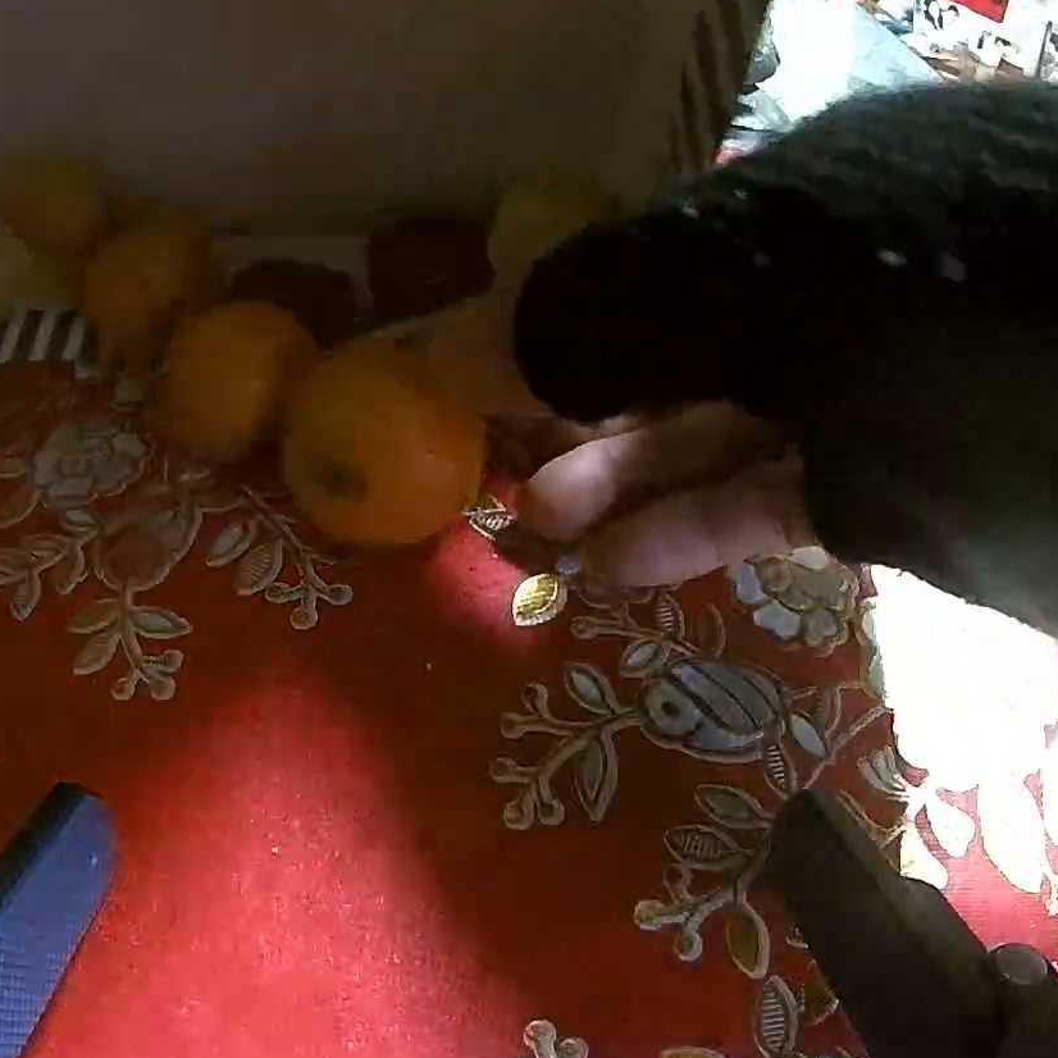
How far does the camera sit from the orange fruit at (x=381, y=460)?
11.9 cm.
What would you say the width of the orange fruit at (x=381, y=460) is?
3.3 cm.
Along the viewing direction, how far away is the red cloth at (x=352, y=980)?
9.9 cm.
